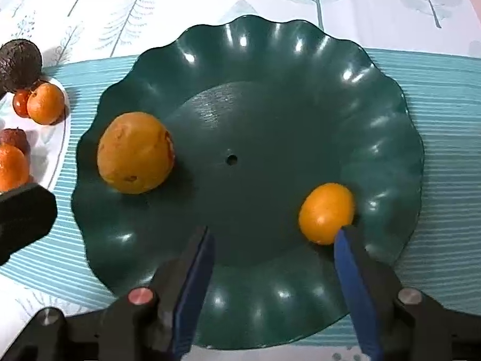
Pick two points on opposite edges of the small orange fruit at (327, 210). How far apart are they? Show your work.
True size ≈ 3.6 cm
Edges: (304, 235), (348, 189)
Size in pixels = sqrt((348 - 304)^2 + (235 - 189)^2) = 64 px
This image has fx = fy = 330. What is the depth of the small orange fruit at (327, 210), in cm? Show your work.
Distance = focal length * true size / size in pixels = 330 * 3.6 / 64 = 18.6 cm
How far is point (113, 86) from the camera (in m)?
0.234
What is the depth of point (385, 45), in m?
0.264
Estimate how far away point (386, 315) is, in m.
0.070
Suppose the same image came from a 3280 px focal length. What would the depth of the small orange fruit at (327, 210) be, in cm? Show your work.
Distance = focal length * true size / size in pixels = 3280 * 3.6 / 64 = 184.5 cm
